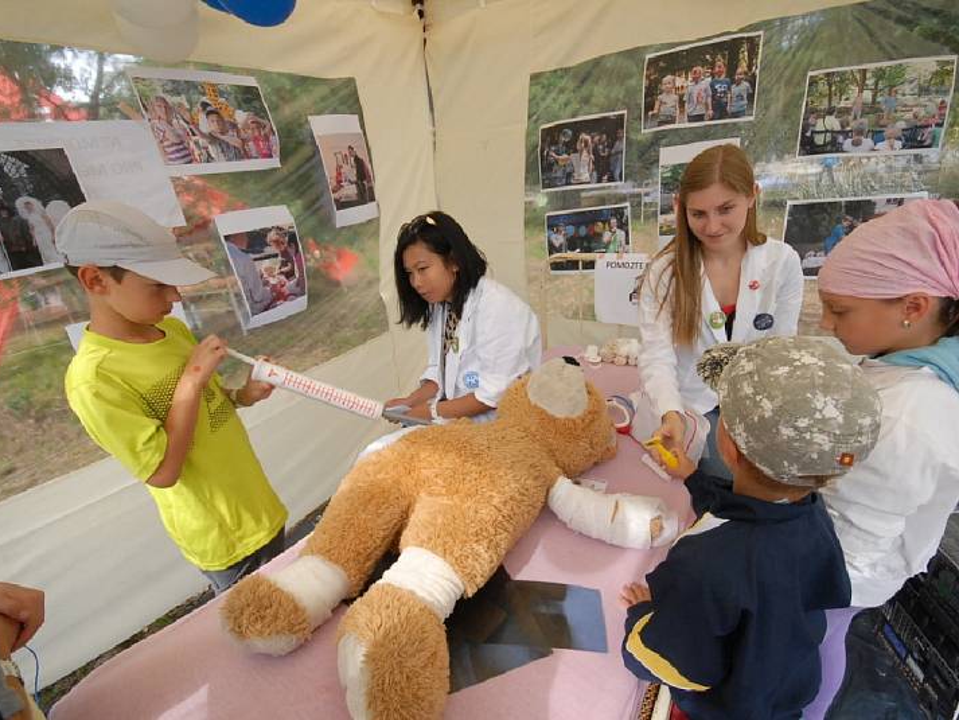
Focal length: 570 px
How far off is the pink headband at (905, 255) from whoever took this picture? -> Approximately 78.6 centimetres
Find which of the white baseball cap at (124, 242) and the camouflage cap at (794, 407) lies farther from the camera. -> The white baseball cap
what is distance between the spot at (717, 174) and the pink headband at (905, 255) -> Approximately 43.2 centimetres
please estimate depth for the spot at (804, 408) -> Approximately 63.3 centimetres
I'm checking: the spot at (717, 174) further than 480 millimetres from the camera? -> Yes
